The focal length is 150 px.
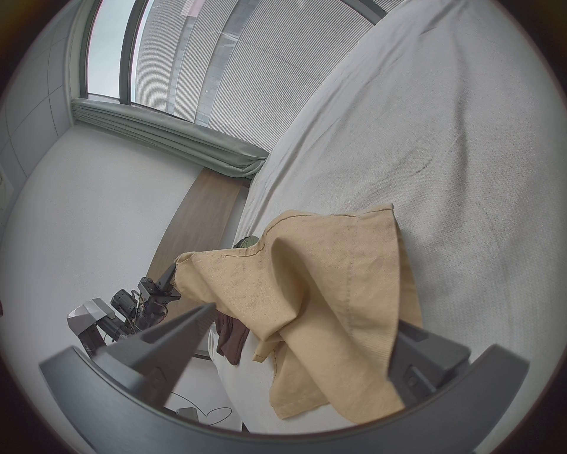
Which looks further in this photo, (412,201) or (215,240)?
(215,240)

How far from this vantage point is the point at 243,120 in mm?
1079

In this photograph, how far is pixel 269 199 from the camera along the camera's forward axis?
2.005 ft

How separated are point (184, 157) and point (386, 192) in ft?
4.924

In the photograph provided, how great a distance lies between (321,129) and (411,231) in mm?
415

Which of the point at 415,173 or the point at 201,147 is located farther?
the point at 201,147

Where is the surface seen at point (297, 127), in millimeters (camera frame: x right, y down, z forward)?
(74, -524, 718)

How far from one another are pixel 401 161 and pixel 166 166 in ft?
5.221

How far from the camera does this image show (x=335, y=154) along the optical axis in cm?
29.1

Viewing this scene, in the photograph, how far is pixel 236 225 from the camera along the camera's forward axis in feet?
4.008

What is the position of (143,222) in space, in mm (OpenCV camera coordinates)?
(-1003, -35, 854)

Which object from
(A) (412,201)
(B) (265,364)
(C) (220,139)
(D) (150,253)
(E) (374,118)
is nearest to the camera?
(A) (412,201)

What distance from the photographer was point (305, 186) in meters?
0.365

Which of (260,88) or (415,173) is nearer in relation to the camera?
(415,173)

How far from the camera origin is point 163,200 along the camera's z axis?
38.97 inches

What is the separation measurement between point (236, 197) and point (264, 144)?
1.739 feet

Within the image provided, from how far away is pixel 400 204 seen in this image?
0.139 m

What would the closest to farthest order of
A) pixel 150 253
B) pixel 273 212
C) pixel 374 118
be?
pixel 374 118, pixel 273 212, pixel 150 253

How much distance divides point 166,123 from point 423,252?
1587 millimetres

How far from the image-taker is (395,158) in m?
0.158

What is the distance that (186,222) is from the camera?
3.251 feet

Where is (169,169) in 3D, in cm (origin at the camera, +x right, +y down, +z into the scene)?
(-100.2, -50.7, 111.2)

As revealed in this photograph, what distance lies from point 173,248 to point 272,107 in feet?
4.033
